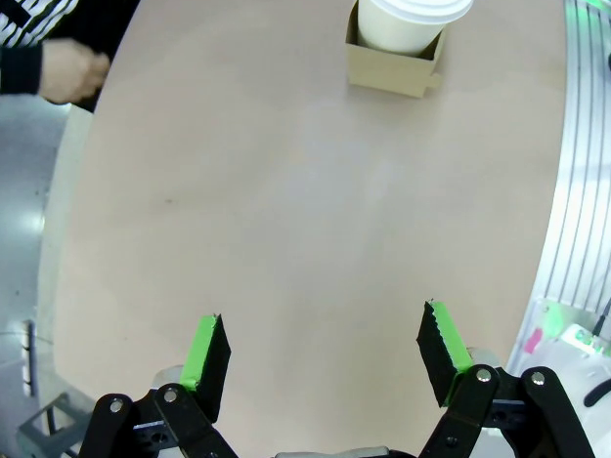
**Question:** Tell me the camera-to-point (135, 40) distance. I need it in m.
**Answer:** 0.425

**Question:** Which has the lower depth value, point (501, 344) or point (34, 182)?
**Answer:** point (501, 344)

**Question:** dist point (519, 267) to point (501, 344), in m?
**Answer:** 0.089

